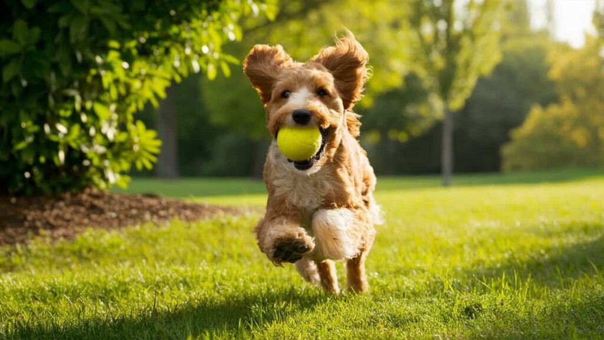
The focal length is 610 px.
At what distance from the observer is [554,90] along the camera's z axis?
132 feet

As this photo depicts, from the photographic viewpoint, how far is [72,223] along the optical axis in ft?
25.1

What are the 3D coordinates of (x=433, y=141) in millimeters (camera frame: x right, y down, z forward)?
(8925, -1945, 41781)

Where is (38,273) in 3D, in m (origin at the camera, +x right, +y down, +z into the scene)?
(-2.41, 0.94, 5.62)

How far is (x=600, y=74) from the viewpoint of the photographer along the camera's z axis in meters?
33.5

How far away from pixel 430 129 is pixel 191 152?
54.2 feet

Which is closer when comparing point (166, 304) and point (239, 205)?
point (166, 304)

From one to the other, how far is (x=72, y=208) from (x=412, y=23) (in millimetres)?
15939

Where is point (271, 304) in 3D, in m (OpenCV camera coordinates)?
(-0.20, 0.89, 4.06)

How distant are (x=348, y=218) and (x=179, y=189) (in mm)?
16900

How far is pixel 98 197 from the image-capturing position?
28.1 feet

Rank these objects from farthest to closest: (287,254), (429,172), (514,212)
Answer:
(429,172) → (514,212) → (287,254)

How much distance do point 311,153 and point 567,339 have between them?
1.72 m

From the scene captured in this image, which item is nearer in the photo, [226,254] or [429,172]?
[226,254]

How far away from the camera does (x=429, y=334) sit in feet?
10.8

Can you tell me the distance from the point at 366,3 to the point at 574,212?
35.9ft

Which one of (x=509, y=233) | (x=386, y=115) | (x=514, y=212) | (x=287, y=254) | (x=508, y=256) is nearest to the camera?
(x=287, y=254)

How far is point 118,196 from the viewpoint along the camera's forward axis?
8.90 meters

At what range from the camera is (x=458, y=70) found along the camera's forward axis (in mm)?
21172

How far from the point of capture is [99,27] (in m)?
6.14

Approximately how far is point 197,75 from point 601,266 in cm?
3215

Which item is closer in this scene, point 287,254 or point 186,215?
point 287,254

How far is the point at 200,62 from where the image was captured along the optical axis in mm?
7223
